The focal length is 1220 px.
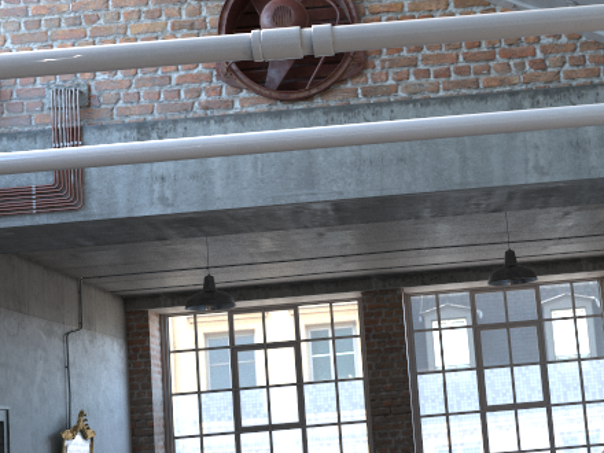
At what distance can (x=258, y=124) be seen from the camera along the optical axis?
28.0 feet

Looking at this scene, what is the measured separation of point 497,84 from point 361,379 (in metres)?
9.30

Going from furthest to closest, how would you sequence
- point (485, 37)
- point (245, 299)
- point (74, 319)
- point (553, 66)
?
point (245, 299) → point (74, 319) → point (553, 66) → point (485, 37)

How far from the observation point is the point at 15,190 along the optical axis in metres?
8.60

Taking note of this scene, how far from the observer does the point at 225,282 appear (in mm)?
16095

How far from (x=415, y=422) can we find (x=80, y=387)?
4.89 metres

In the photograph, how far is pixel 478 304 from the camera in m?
17.2

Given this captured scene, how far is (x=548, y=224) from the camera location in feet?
43.3

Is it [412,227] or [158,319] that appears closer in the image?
[412,227]

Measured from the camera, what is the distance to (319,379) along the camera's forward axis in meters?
17.3

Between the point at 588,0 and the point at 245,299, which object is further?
the point at 245,299

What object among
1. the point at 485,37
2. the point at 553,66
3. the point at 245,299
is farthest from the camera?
the point at 245,299

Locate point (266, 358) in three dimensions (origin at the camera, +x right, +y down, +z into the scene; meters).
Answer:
(-0.48, 1.87, 17.41)

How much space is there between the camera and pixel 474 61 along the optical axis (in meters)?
8.54

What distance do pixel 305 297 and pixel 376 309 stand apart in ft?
3.28

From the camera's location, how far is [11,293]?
12.4 m

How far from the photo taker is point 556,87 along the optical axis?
8.35 meters

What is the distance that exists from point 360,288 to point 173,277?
2673 millimetres

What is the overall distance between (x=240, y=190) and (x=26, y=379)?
510 cm

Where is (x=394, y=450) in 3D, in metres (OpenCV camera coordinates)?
(1.24, 3.00, 16.27)

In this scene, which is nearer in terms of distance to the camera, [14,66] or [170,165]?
[14,66]

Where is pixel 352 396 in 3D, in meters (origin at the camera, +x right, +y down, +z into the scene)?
(0.71, 2.39, 17.23)

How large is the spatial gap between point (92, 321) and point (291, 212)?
7057 mm
